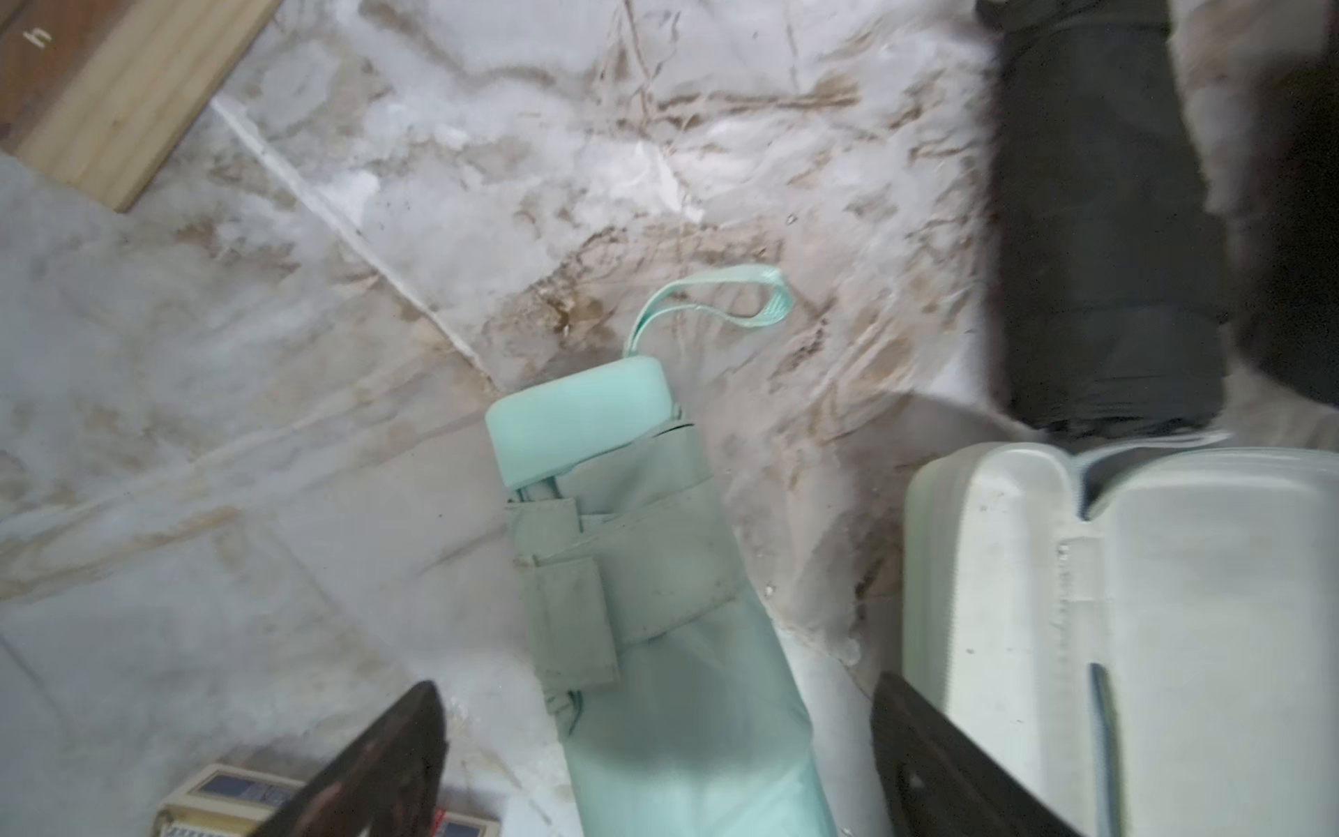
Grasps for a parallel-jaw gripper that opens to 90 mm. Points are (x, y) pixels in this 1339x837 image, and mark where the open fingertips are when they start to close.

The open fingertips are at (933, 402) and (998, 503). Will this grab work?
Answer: Yes

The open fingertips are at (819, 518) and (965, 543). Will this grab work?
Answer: Yes

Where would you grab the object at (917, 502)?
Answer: [[921, 409], [982, 502]]

